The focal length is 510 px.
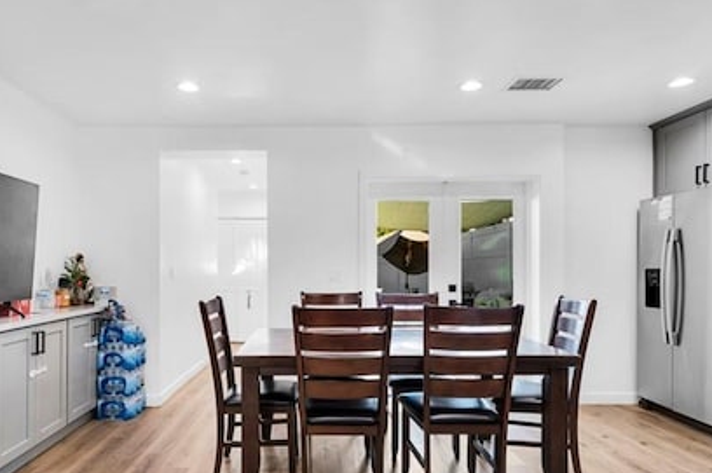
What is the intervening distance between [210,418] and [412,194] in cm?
273

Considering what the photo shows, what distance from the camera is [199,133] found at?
15.4 ft

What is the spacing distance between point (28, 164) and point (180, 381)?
259cm

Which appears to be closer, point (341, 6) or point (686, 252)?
point (341, 6)

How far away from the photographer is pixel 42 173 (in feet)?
12.9

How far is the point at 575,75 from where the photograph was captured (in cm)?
378

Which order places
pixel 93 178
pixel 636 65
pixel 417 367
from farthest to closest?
pixel 93 178, pixel 636 65, pixel 417 367

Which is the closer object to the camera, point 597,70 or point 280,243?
point 597,70

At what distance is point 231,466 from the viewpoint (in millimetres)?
3118

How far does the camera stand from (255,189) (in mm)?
8259

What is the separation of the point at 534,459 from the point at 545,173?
8.39ft

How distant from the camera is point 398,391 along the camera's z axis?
3029 mm

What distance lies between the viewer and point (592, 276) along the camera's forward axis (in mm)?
4916

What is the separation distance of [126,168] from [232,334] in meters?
4.30

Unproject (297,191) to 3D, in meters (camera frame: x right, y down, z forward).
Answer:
(-0.55, -0.41, 4.72)

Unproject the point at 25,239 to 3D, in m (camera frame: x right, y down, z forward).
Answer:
(-2.20, 0.02, 3.20)

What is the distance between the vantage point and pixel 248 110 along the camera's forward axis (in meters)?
4.28

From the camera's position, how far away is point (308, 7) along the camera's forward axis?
105 inches

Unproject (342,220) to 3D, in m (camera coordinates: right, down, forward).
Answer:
(-0.14, -0.13, 4.74)

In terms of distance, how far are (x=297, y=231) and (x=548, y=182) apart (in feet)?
7.58

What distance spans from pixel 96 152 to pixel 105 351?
1838 millimetres

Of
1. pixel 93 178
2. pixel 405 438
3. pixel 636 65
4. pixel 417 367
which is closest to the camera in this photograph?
pixel 417 367

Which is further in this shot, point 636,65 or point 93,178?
point 93,178
